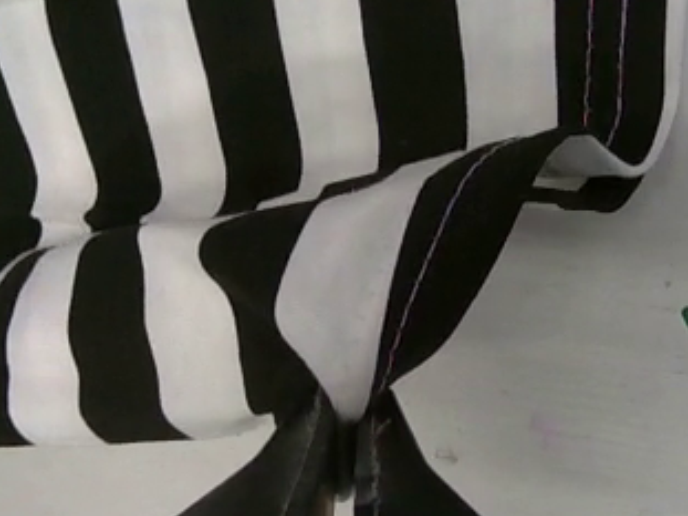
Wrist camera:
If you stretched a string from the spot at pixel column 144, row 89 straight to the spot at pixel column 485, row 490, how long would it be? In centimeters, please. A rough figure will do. About 13 centimeters.
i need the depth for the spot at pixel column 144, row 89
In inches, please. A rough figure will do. About 8 inches.
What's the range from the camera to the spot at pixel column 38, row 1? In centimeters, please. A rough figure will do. About 20 centimeters.
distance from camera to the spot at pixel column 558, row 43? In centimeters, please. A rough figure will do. About 16 centimeters.
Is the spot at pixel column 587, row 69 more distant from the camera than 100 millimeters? Yes.
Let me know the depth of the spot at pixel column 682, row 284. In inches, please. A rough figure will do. About 7 inches.
